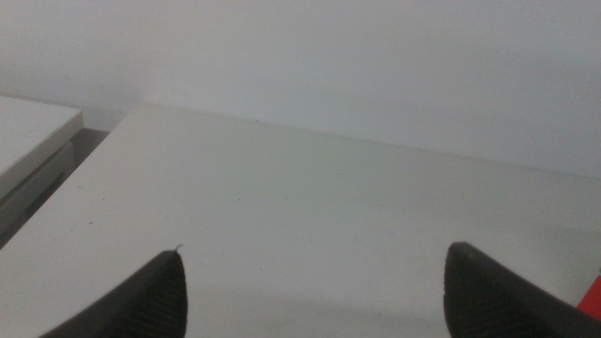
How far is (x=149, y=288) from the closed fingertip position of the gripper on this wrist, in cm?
4.5

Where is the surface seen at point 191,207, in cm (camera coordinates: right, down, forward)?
(-11.5, 3.6, 42.7)

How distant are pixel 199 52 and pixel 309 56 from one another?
0.498ft

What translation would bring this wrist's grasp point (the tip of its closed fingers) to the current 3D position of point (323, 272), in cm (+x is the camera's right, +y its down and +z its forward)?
(1.3, 6.2, 25.9)

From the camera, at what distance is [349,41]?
0.58 meters

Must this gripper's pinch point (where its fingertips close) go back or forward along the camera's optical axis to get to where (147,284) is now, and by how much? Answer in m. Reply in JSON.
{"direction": "back", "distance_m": 0.024}

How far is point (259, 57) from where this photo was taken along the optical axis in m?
0.59

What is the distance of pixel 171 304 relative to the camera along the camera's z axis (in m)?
0.11

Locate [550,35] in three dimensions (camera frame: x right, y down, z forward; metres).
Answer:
(0.332, -0.184, 0.577)

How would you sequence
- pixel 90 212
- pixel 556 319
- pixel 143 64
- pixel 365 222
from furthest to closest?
pixel 143 64
pixel 365 222
pixel 90 212
pixel 556 319

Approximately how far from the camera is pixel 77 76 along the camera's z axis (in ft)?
2.00

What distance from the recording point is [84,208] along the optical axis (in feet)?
1.31

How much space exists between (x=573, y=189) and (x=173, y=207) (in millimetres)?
546

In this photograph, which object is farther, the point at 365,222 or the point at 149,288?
the point at 365,222

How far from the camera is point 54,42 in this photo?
0.58m

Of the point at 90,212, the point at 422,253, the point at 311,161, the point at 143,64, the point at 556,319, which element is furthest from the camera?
the point at 143,64

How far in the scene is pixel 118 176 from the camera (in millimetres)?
452

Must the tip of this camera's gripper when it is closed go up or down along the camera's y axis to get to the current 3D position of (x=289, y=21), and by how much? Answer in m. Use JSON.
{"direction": "up", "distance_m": 0.229}

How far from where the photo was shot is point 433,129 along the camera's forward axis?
25.55 inches

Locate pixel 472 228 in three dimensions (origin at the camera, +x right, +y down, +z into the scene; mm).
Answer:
(189, 65, 481)

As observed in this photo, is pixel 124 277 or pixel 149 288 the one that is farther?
pixel 124 277

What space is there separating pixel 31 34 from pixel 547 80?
0.72 meters

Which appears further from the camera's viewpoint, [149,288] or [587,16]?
[587,16]

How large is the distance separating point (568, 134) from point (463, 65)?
208 millimetres

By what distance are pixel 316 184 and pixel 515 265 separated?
0.23 meters

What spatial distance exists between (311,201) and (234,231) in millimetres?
103

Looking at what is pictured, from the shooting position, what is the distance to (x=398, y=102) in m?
0.63
